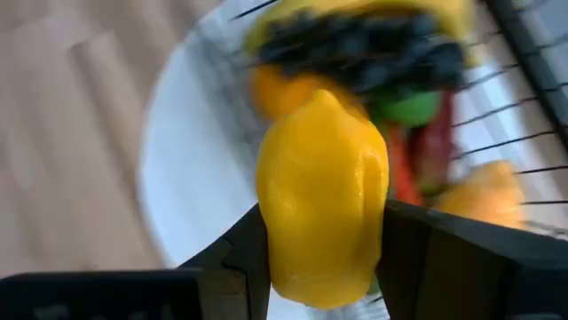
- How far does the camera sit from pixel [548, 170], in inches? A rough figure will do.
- I'd estimate 11 inches.
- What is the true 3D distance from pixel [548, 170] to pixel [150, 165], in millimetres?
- It's about 396 millimetres.
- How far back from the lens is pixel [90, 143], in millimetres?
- It's 279 millimetres away.
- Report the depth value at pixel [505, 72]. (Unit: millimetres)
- Roughly 295 millimetres from the viewpoint.
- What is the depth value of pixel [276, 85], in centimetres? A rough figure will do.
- Pixel [276, 85] sits about 23 centimetres away.
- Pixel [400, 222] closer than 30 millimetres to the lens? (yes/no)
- No
